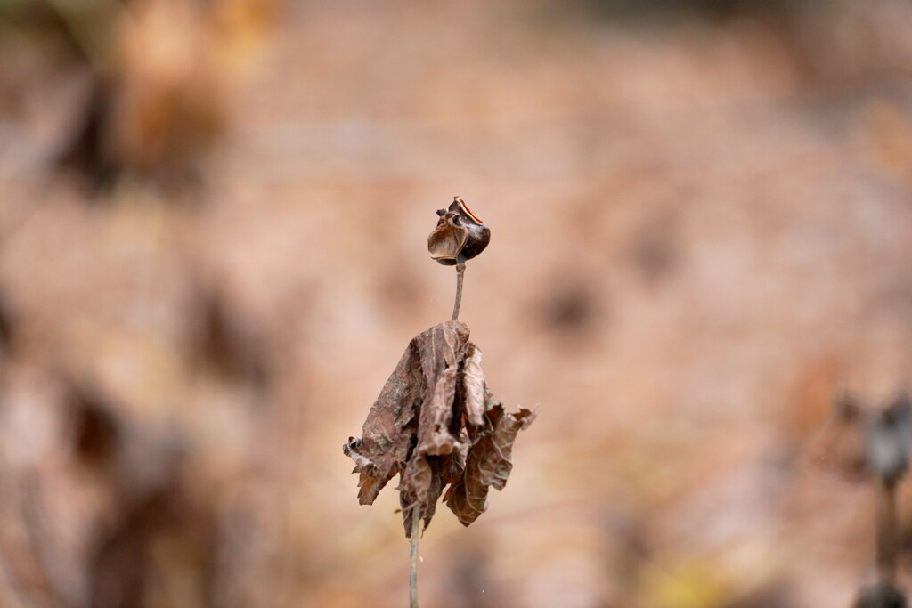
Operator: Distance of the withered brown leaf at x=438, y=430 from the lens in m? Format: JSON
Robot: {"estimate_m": 0.299}
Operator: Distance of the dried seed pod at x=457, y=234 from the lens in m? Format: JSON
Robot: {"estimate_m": 0.310}
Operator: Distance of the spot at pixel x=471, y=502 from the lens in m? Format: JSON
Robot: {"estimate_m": 0.313}
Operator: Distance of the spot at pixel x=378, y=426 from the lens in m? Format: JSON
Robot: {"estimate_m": 0.311}
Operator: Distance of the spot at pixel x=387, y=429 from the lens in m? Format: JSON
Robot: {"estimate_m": 0.312}
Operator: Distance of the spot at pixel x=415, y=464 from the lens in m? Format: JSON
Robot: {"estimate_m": 0.299}
